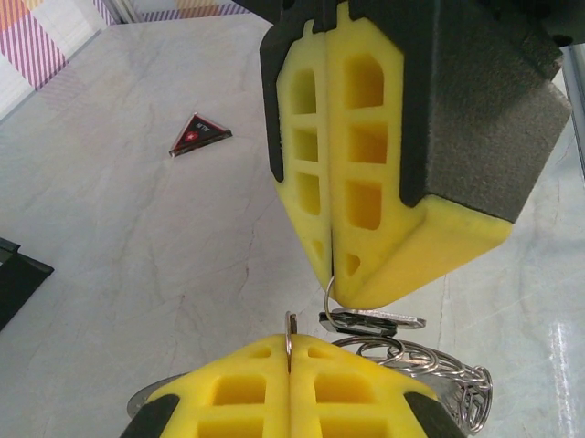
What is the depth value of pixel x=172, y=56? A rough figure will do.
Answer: 21 inches.
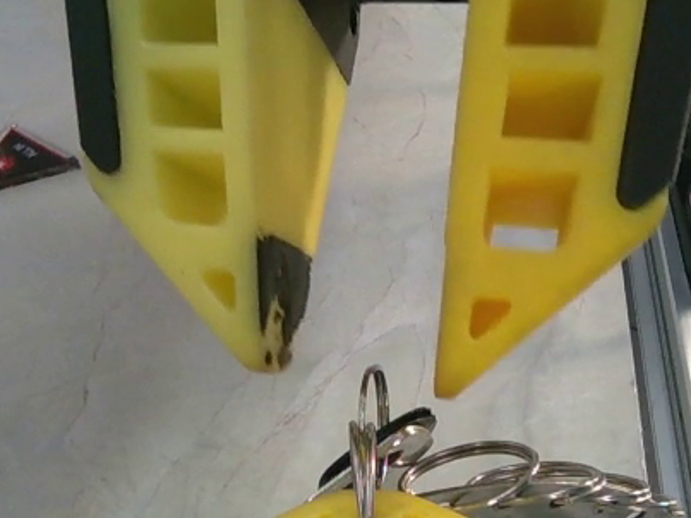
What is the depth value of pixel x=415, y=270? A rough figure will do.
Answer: 13 inches.
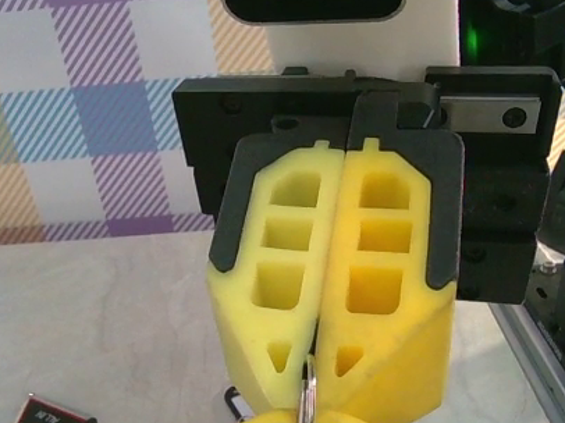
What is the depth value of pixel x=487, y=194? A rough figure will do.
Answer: 6 inches.
